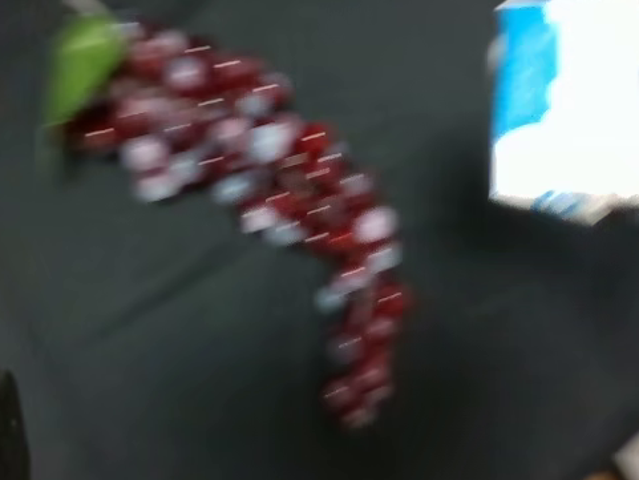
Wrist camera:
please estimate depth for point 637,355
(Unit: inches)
I'd estimate 21.8 inches.
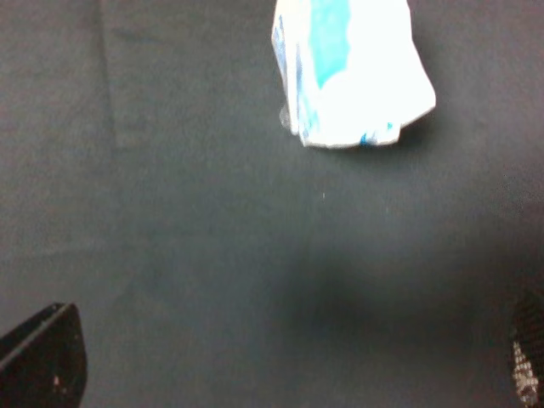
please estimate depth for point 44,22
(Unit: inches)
I'd estimate 11.4 inches.
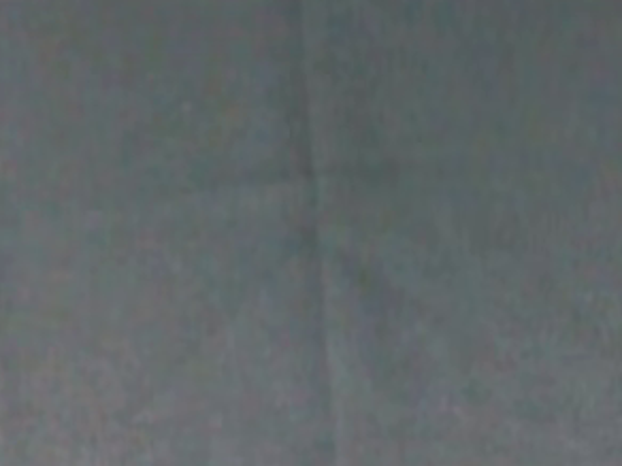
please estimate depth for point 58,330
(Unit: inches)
I'd estimate 15.6 inches.
